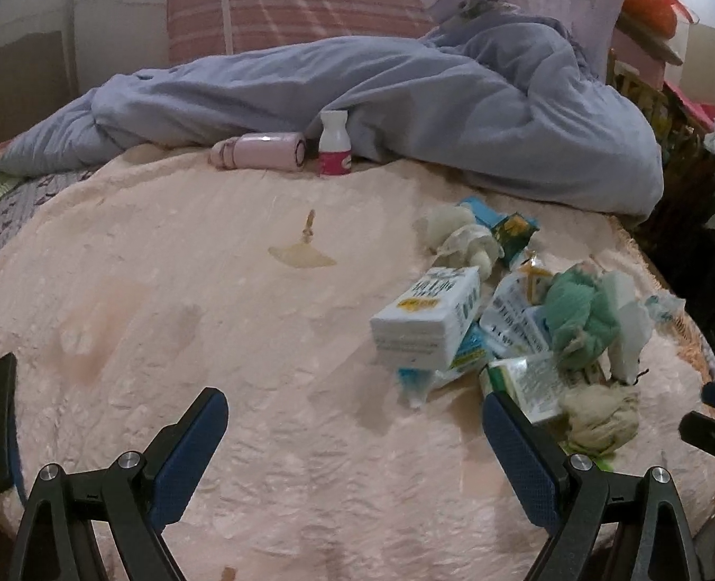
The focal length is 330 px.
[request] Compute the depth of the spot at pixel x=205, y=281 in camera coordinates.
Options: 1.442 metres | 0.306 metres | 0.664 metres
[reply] 0.306 metres
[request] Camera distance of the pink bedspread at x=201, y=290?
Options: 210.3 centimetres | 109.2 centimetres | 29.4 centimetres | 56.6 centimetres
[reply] 29.4 centimetres
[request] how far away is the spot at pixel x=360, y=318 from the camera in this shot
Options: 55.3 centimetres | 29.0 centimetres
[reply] 29.0 centimetres
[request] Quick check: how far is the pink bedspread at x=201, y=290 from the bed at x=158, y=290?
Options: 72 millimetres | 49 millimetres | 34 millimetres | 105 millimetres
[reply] 49 millimetres
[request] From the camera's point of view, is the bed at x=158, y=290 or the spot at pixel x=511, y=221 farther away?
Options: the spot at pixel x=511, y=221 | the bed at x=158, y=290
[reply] the spot at pixel x=511, y=221
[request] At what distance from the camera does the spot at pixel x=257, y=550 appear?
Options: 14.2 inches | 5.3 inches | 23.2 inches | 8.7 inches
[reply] 5.3 inches
